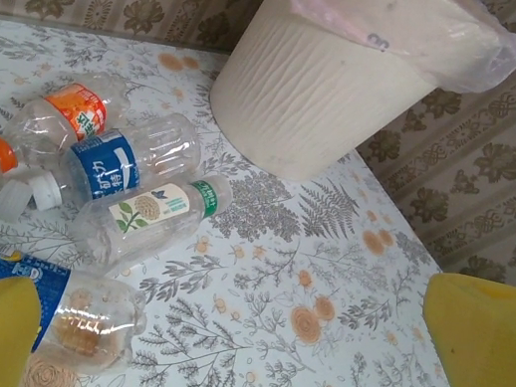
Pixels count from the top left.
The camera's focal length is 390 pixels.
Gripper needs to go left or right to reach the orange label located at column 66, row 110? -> I'd say left.
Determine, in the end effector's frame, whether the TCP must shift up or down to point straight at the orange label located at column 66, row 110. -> It's down.
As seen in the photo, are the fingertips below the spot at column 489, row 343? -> No.
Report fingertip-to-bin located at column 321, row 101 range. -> That's about 386 mm.
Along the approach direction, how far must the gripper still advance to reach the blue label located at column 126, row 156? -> 242 mm or so.
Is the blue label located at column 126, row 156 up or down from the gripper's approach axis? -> Move down.
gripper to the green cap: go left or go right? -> Pretty sure it's left.
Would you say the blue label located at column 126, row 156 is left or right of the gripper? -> Left for the blue label located at column 126, row 156.
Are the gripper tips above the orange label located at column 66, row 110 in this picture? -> No.
